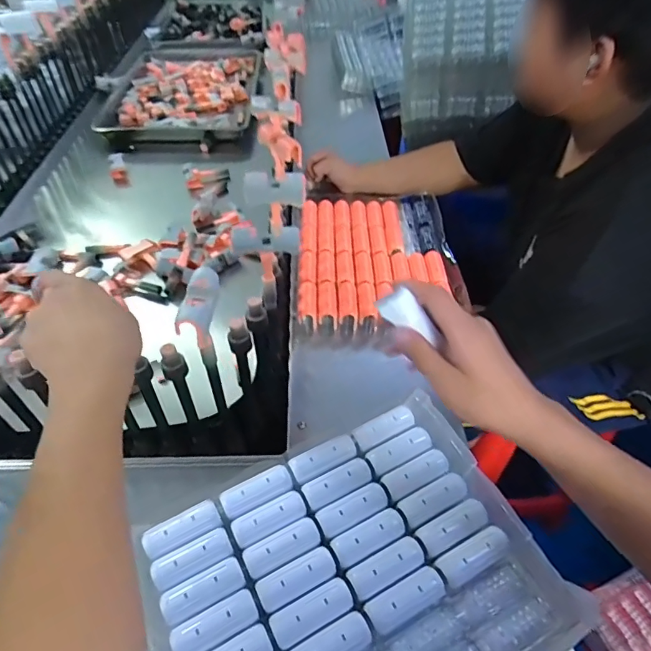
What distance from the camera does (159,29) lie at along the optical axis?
1862mm

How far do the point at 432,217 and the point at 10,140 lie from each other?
939 mm

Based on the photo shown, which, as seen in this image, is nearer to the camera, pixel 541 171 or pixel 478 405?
pixel 478 405

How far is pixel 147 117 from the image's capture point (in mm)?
1273

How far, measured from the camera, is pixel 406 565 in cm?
43.5

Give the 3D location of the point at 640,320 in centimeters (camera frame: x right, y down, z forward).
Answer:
(48.9, -0.7, 73.1)

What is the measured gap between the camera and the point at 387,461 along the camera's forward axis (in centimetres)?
51.0

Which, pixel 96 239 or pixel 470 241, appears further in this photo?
pixel 96 239

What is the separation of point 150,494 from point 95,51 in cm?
157.3

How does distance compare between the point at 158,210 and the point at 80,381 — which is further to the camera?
the point at 158,210

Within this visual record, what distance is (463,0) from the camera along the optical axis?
1065 millimetres

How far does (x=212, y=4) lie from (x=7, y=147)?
5.024ft

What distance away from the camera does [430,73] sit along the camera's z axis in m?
1.073

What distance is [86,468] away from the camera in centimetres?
28.6

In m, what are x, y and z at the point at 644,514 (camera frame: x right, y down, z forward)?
(0.242, 0.144, 0.354)

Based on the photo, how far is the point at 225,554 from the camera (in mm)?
443

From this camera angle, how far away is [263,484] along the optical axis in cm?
48.4

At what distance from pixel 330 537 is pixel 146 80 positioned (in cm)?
150.9

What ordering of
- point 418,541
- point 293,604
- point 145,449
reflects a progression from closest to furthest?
point 293,604, point 418,541, point 145,449

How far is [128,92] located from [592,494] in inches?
61.00

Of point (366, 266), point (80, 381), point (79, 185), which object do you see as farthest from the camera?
point (79, 185)

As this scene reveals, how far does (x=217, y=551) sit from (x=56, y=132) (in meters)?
1.224

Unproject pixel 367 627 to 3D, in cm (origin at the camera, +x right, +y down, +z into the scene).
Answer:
(3.7, 26.8, 40.5)
